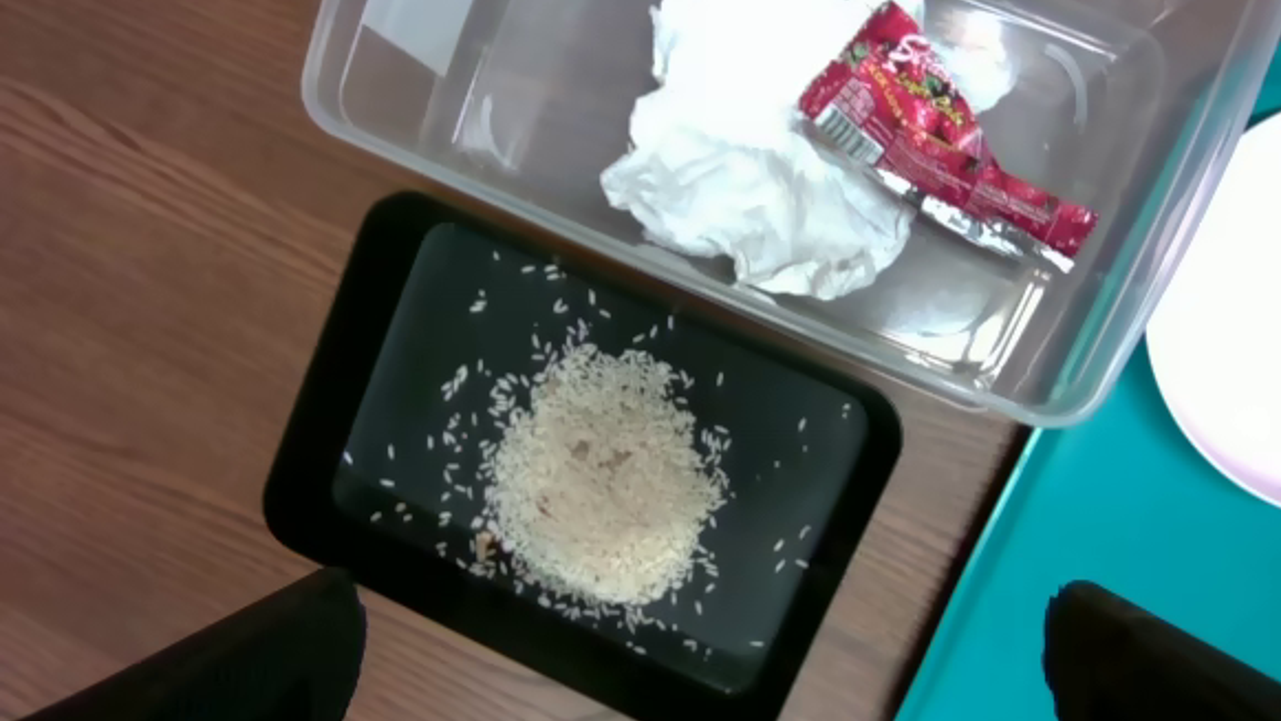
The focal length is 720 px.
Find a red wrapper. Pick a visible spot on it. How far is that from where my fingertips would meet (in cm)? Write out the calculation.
Where the fingertips would meet: pixel (701, 611), depth ≈ 9.5 cm
Red wrapper: pixel (885, 104), depth ≈ 31.3 cm
Forward = object depth - fingertip depth = 31.3 - 9.5 = 21.8 cm
Right of the fingertips ≈ 7.8 cm
Down from the fingertips ≈ -14.5 cm
Total distance = sqrt(forward^2 + right^2 + down^2) = sqrt(21.8^2 + 7.8^2 + (-14.5)^2) = 27.3 cm
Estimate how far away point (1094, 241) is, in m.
0.331
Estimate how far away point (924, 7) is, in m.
0.337
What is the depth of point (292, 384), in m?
0.390
